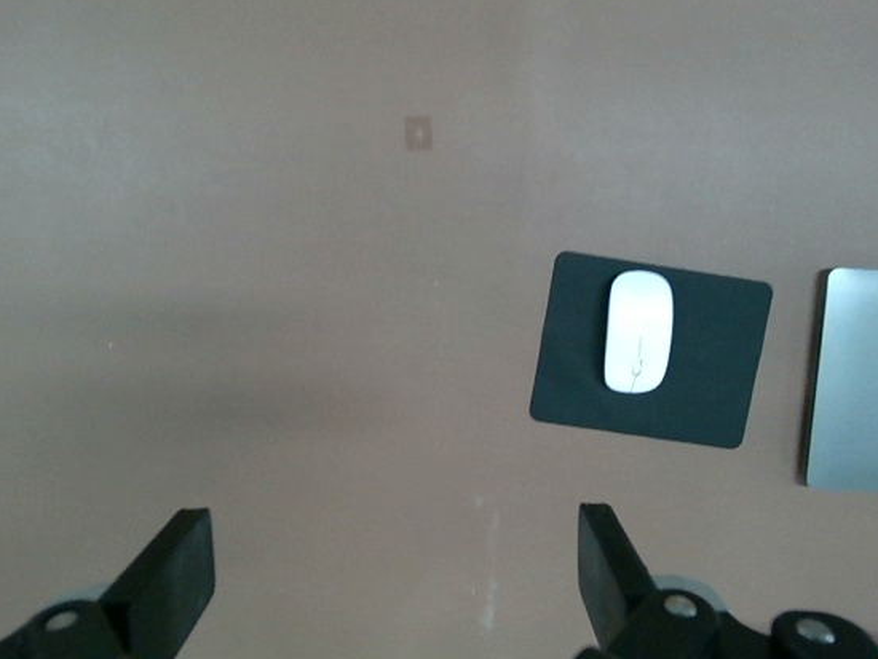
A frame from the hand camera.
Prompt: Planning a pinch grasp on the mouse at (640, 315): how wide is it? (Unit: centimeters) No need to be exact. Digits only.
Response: 6

